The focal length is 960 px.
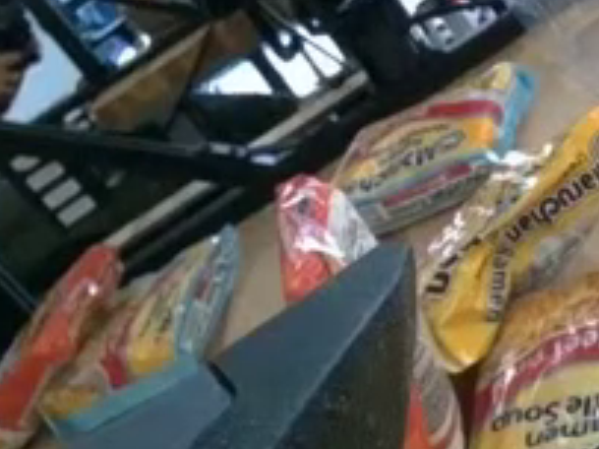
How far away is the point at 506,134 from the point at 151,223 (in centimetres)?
35.8

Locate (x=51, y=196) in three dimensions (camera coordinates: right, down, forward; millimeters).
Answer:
(-200, -26, 881)

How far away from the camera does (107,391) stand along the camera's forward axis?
581 mm

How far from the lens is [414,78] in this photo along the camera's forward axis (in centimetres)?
70.5

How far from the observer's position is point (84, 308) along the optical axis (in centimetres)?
68.6

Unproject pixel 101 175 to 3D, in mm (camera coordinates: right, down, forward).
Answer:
(-157, -43, 863)

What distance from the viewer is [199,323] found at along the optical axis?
0.564m

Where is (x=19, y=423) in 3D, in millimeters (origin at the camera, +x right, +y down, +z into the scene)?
(-157, 115, 632)

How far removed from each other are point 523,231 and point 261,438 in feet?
1.003

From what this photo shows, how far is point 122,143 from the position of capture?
0.792 m

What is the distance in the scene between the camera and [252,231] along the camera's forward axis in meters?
0.649

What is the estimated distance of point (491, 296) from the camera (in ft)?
1.175

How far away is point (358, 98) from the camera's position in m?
0.740

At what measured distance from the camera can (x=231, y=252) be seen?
2.049ft
